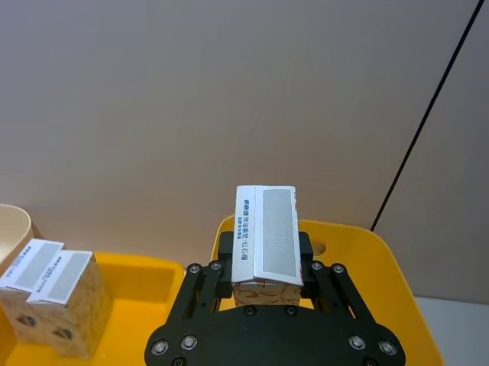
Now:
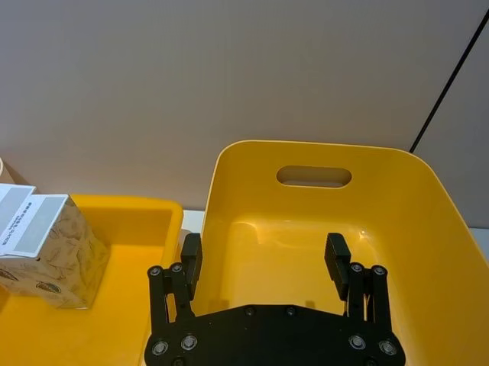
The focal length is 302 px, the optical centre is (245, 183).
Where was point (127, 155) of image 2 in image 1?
[139, 219]
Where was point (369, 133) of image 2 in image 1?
[338, 214]
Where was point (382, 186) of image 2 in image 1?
[350, 257]
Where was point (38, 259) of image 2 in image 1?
[66, 306]
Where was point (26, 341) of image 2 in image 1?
out of view
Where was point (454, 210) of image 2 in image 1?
[403, 280]
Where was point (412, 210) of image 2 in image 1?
[374, 279]
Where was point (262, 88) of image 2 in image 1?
[256, 176]
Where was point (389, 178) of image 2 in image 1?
[355, 251]
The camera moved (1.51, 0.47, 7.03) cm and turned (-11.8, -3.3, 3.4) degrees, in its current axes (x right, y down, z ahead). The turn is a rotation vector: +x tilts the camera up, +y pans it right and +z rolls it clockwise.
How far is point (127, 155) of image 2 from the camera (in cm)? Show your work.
In image 1: (139, 219)
Lens distortion: small
Corrected for the turn = (139, 219) rotated by (11.8, 3.3, -3.4) degrees = (159, 162)
Disparity in x = 159 - 127 = 32 px
Pixels from centre = 159 - 245 = -86 px
Depth = (focal length * move right - pixels from centre * move ahead) / disparity = (302 * 1.51 - (-86) * 7.03) / 32 = (456.02 - (-604.58)) / 32 = 1060.6 / 32 = 33.1 cm
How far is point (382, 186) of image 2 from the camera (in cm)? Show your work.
In image 1: (350, 257)
Lens distortion: small
Corrected for the turn = (350, 257) rotated by (11.8, 3.3, -3.4) degrees = (369, 188)
Disparity in x = 369 - 382 = -13 px
Pixels from centre = 369 - 245 = 124 px
Depth = (focal length * move right - pixels from centre * move ahead) / disparity = (302 * 1.51 - 124 * 7.03) / (-13) = (456.02 - 871.72) / (-13) = -415.7 / (-13) = 32.0 cm
